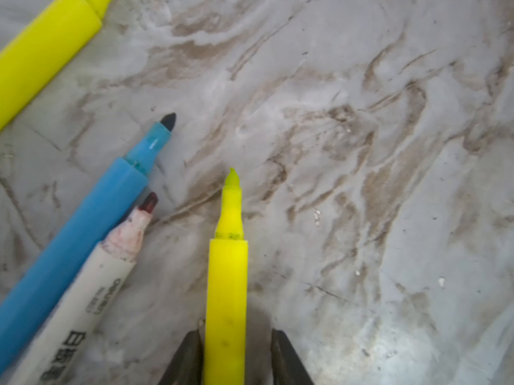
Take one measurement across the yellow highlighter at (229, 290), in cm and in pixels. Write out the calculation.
Real size ≈ 1.4 cm
Edge pixels: (207, 290), (246, 291)
Apparent size = √((246 − 207)² + (291 − 290)²) = 39 px
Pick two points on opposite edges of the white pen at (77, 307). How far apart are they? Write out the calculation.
Real size ≈ 1.5 cm
Edge pixels: (61, 297), (98, 321)
Apparent size = √((98 − 61)² + (321 − 297)²) = 44 px
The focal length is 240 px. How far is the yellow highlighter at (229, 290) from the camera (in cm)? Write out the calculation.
Distance = focal length × real size / apparent size = 240 × 1.4 / 39 = 8.6 cm
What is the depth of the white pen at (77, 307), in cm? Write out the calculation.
Distance = focal length × real size / apparent size = 240 × 1.5 / 44 = 8.2 cm
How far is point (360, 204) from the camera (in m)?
0.105
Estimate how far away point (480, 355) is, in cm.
10.0
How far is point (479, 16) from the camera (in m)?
0.115
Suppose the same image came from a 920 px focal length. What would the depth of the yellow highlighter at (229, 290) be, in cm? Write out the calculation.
Distance = focal length × real size / apparent size = 920 × 1.4 / 39 = 33.0 cm
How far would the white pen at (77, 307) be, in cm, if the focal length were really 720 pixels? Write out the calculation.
Distance = focal length × real size / apparent size = 720 × 1.5 / 44 = 24.5 cm
